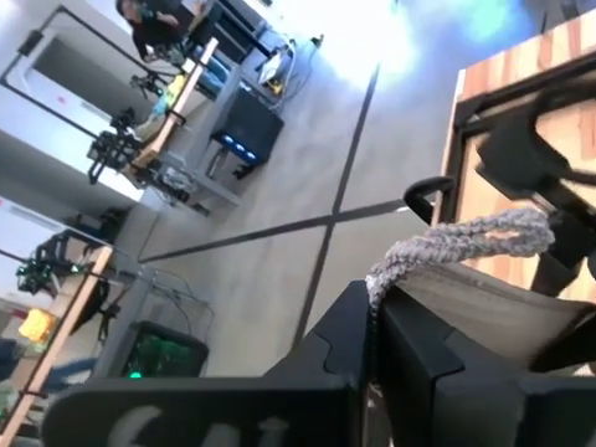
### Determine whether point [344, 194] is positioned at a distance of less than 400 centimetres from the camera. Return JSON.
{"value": true}

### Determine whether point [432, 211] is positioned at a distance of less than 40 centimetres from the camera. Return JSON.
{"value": false}

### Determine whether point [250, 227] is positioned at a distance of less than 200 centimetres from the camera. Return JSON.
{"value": false}

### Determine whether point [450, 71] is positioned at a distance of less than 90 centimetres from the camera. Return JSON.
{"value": false}

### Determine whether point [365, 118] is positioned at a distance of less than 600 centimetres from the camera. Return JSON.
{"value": true}

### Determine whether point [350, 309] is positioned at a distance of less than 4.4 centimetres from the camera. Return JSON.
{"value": false}

